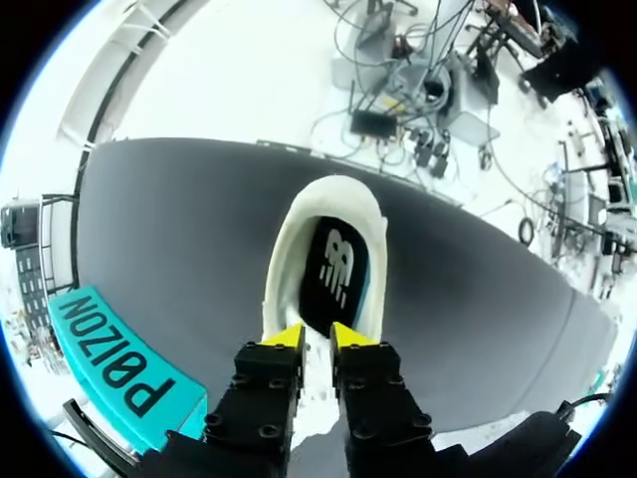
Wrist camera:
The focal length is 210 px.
the black insole at pixel [333, 274] range from camera = 15.4 cm
the point at [370, 115] range from camera = 77.3 cm
the point at [491, 318] range from camera = 20.2 cm
the point at [449, 391] range from camera = 21.6 cm
the point at [244, 377] range from camera = 6.8 cm
the point at [244, 246] range from camera = 22.1 cm
